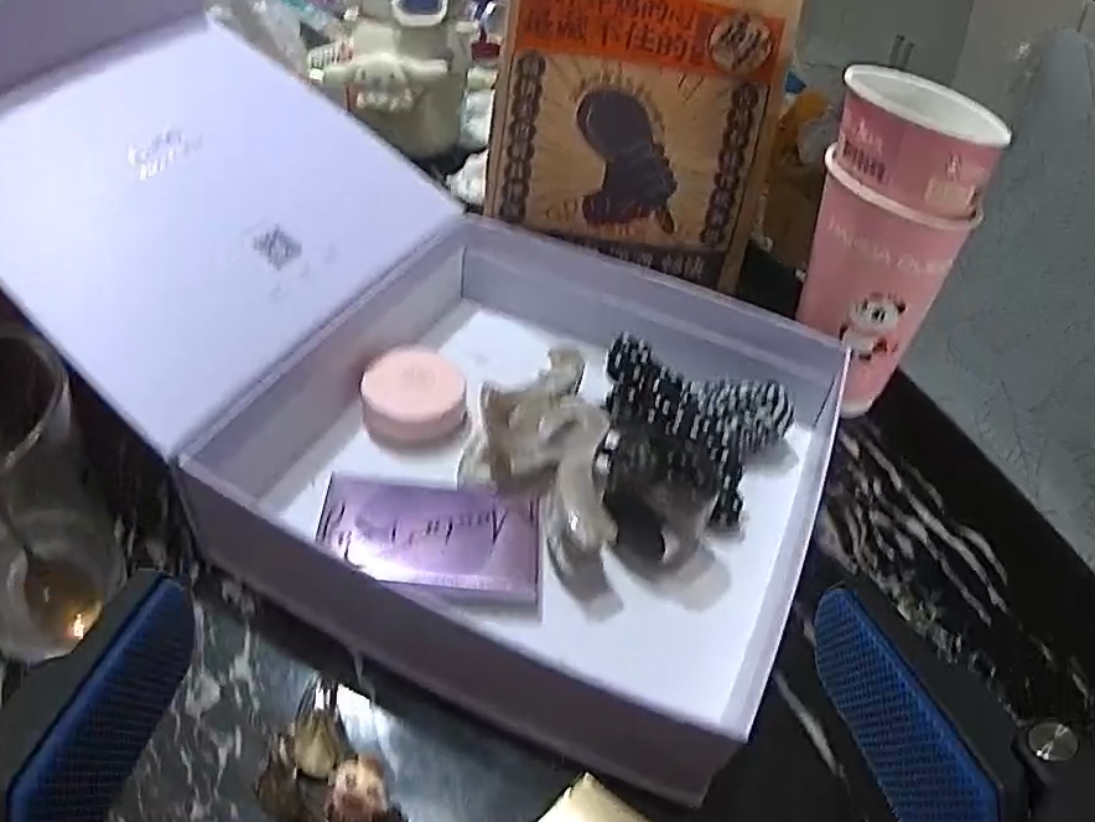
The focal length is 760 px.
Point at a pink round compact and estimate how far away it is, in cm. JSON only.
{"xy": [413, 393], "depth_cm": 35.5}
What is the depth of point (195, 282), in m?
0.313
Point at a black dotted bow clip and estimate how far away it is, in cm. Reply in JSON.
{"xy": [688, 430], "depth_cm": 32.6}
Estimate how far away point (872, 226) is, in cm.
32.2
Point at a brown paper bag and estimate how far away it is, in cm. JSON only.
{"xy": [637, 114], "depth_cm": 38.3}
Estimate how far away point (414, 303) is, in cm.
39.9
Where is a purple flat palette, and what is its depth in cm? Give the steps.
Pixel: (432, 541)
Endpoints: (318, 526), (539, 554)
Size in pixels = √((539 - 318)² + (554 - 526)²) = 223 px
Real size ≈ 9.0 cm
Distance = focal length × real size / size in pixels = 760 × 9.0 / 223 = 30.7 cm
